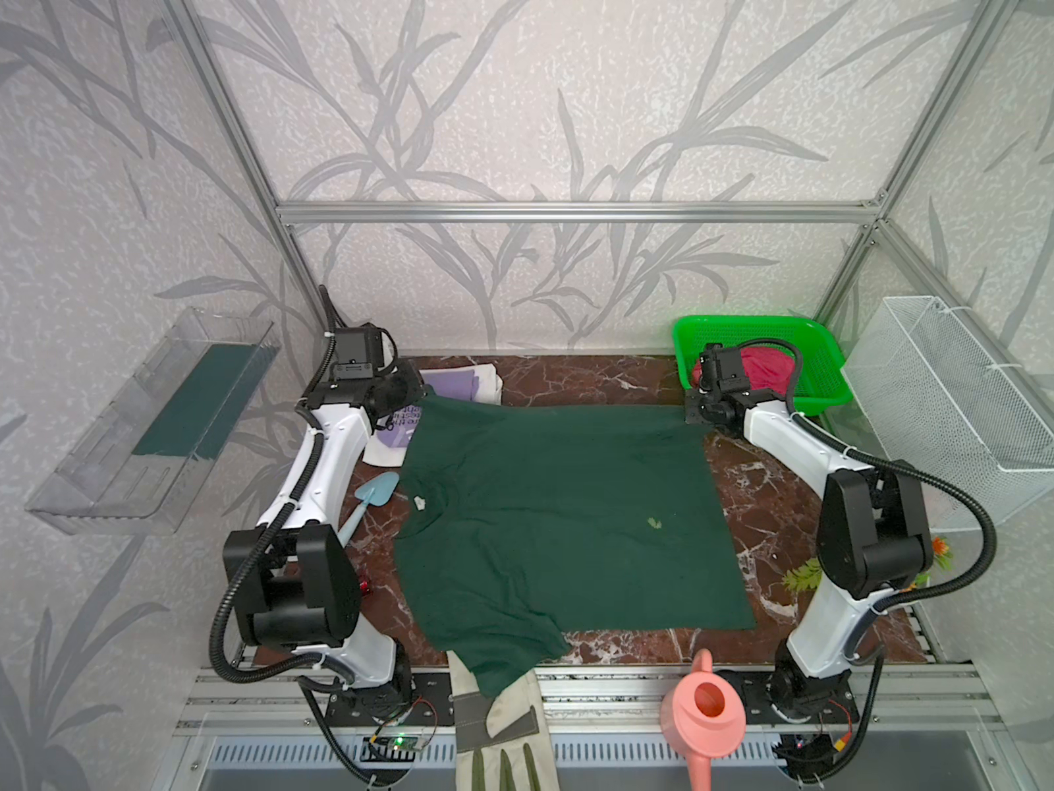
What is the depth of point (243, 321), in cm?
88.6
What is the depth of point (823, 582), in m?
0.572
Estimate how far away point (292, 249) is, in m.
1.014
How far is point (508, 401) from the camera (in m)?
1.150
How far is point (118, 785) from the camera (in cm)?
63.7
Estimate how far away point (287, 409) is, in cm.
105.3
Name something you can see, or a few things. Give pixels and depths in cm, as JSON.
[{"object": "dark green t-shirt", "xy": [501, 560], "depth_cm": 89.1}, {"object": "pink watering can", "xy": [703, 713], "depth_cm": 63.7}, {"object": "beige gardening glove", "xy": [503, 741], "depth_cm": 70.9}]
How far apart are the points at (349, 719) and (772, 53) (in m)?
1.240
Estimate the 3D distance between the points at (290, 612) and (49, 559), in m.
0.344
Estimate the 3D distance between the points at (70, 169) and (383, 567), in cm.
71.4
